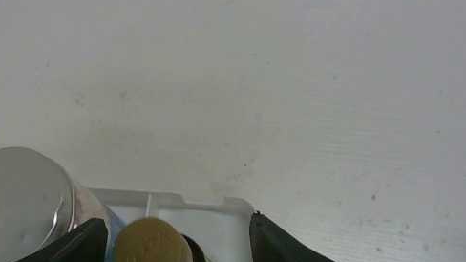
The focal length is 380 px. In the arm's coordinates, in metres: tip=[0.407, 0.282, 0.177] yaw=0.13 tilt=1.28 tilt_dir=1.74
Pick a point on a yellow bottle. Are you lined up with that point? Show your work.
Yellow bottle: pixel (155, 258)
Where the gripper would land if lowered straight down: (177, 226)
Offset right in the image ≈ -0.008 m
Offset up in the image ≈ -0.013 m
Image right, in the arm's axes = (cos(yaw), sin(yaw)) = (cos(0.13), sin(0.13)) = (0.992, 0.130)
Image up, in the arm's axes = (-sin(yaw), cos(yaw)) = (-0.130, 0.992)
Move = offset right × image right + offset up × image up = -0.008 × (0.992, 0.130) + (-0.013) × (-0.130, 0.992) = (-0.006, -0.014) m
New position = tip + move = (0.407, 0.282) + (-0.006, -0.014) = (0.401, 0.268) m
Length of the move = √((-0.006)² + (-0.014)²) = 0.015 m
Lined up (within 0.02 m)? 0.015 < 0.02, so yes
